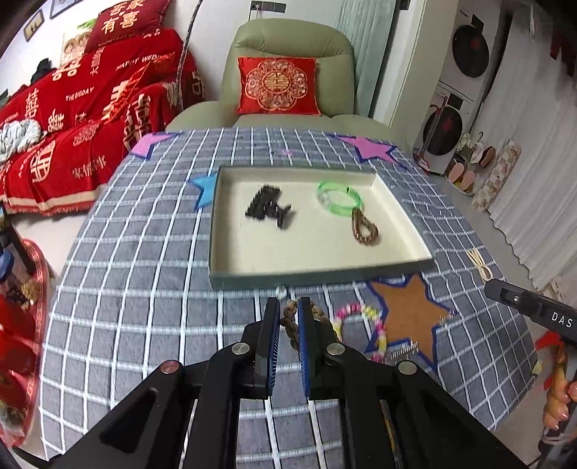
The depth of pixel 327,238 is 12.5 in.
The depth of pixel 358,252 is 12.1 in.
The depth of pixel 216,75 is 54.2 in.
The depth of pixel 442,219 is 16.2 in.
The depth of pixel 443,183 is 73.2 in.
